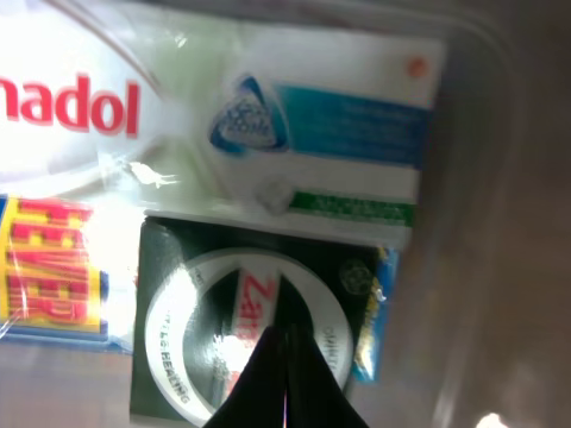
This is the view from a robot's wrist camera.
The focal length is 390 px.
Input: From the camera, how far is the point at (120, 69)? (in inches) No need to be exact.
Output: 3 in
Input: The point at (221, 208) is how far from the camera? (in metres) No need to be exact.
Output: 0.10 m
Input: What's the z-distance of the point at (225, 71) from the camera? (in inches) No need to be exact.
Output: 4 in
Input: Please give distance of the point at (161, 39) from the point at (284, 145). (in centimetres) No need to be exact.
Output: 4 cm
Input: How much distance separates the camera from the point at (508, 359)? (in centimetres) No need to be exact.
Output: 17 cm
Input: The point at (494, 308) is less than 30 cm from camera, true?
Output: yep
